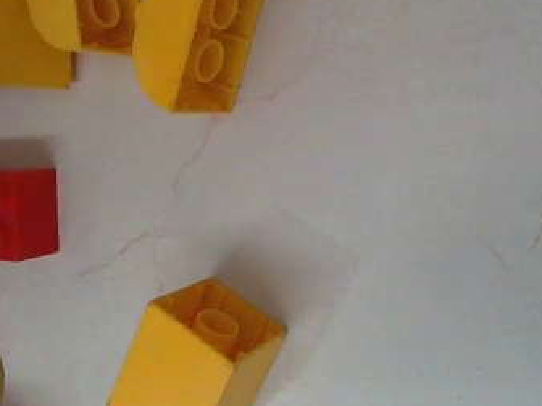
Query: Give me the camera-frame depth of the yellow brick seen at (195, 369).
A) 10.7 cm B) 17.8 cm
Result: B)
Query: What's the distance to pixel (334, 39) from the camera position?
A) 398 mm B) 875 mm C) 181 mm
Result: C)
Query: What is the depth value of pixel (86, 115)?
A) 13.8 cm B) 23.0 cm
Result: B)
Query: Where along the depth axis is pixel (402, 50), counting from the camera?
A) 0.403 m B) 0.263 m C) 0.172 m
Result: C)
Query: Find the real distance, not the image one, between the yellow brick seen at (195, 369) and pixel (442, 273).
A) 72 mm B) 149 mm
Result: A)
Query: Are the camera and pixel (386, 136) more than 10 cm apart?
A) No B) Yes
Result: B)
